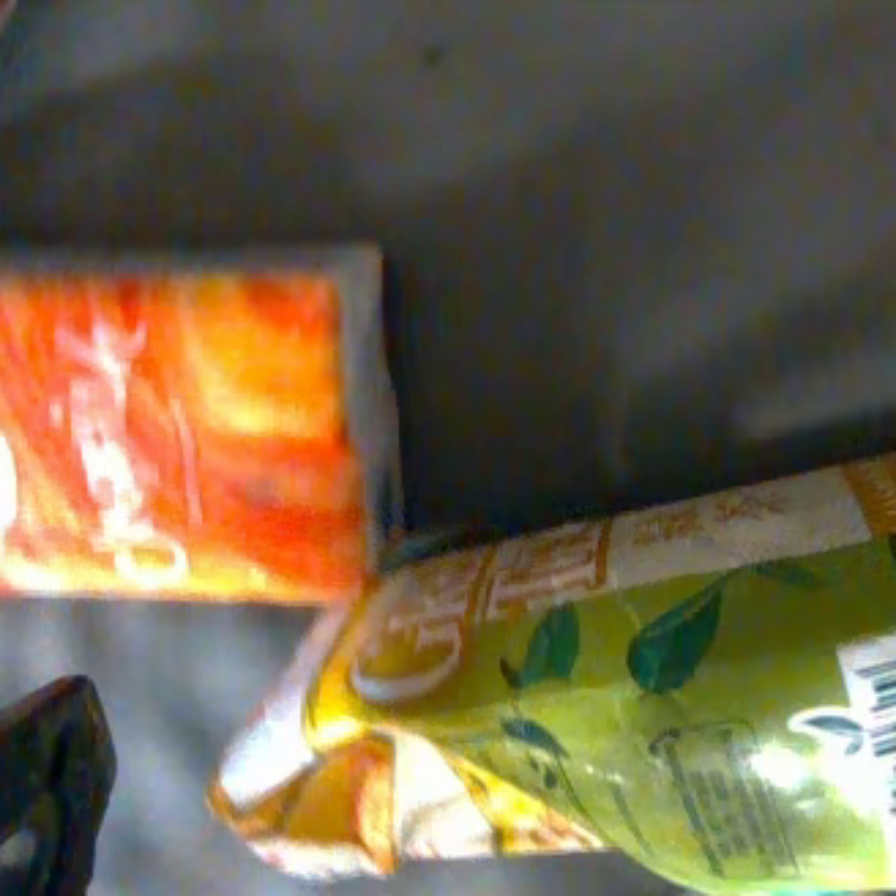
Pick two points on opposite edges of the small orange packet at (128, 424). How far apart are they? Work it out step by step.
Actual size ≈ 5.2 cm
Edge pixels: (123, 268), (135, 596)
Size in pixels = sqrt((135 - 123)^2 + (596 - 268)^2) = 328 px
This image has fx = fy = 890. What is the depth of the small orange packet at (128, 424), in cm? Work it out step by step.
Distance from the camera = focal length * actual size / size in pixels = 890 * 5.2 / 328 = 14.1 cm
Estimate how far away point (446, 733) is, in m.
0.113
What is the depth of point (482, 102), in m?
0.141
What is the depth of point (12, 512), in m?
0.136
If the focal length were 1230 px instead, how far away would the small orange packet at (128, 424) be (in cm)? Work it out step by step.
Distance from the camera = focal length * actual size / size in pixels = 1230 * 5.2 / 328 = 19.5 cm
